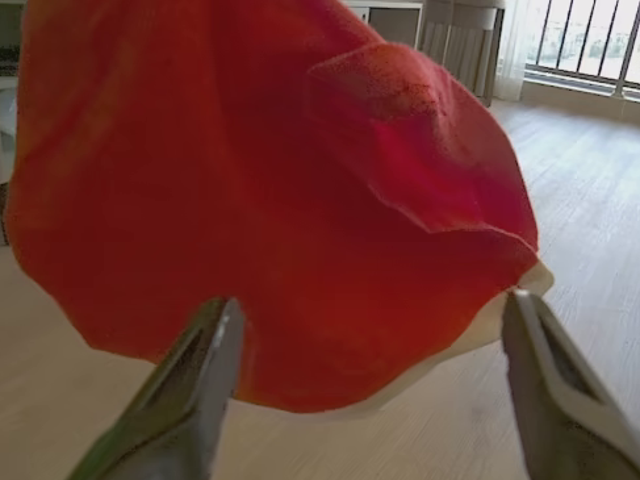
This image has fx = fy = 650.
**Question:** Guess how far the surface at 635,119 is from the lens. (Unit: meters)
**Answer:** About 3.094 m from the camera.

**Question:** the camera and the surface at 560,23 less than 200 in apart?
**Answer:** yep

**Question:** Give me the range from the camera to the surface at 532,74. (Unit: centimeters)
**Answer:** Somewhere near 336.8 cm.

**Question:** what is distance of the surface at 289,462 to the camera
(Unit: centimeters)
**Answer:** The surface at 289,462 sits about 86.5 cm away.

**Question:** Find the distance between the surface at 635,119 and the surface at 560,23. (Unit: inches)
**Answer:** About 25.7 in.

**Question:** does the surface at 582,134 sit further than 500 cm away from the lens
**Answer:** nope

